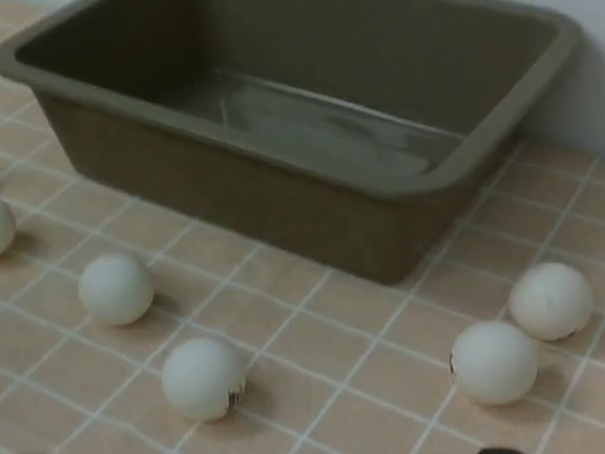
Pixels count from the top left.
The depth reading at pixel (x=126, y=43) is 658 millimeters.
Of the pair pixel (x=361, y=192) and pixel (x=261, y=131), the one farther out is pixel (x=261, y=131).
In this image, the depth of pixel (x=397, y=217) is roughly 480 millimeters.
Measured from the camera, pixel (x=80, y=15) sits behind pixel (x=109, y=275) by 132 millimeters.
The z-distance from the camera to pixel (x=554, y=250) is 558 millimeters.
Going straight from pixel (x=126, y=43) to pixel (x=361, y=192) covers 262 millimeters.
